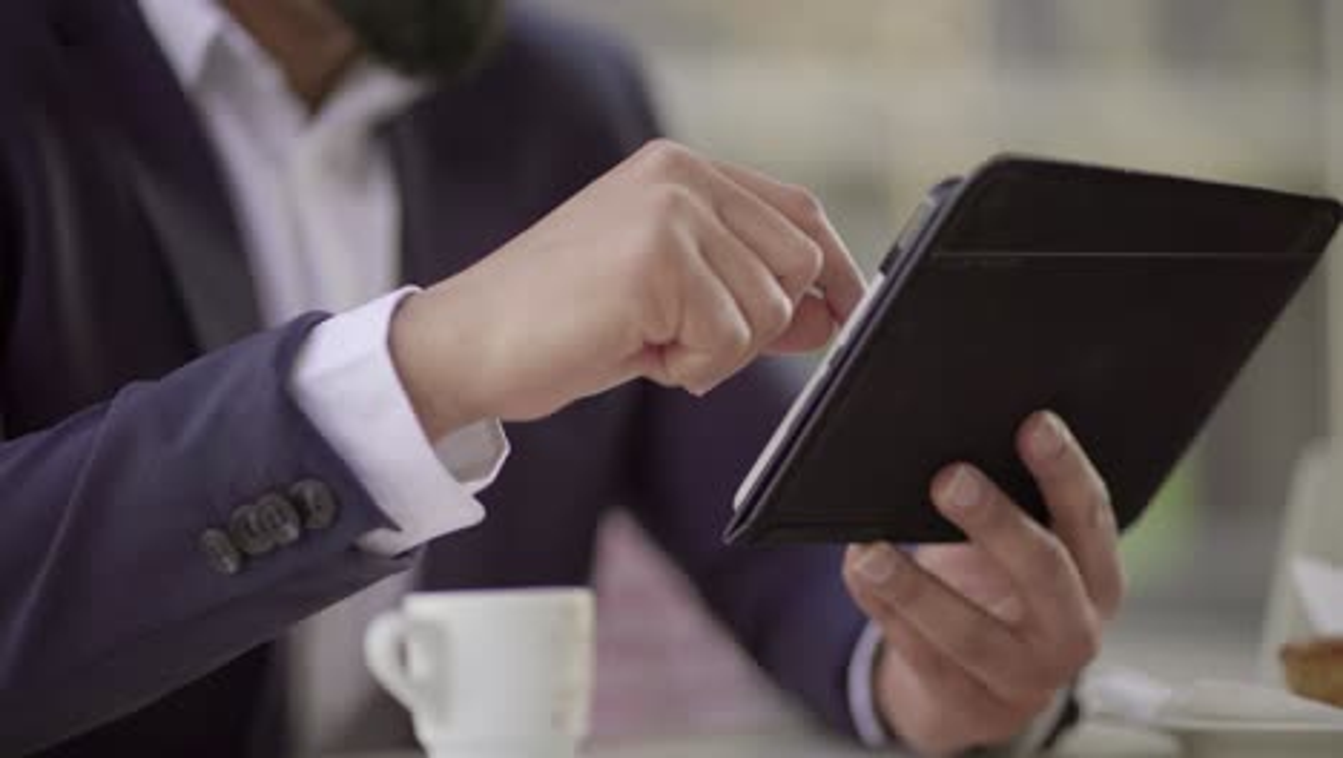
Question: What's the range from the camera to the white shirt cuff @ (391, 432)? I need it in cm. Reply in plain English.
Answer: That's 110.5 centimetres.

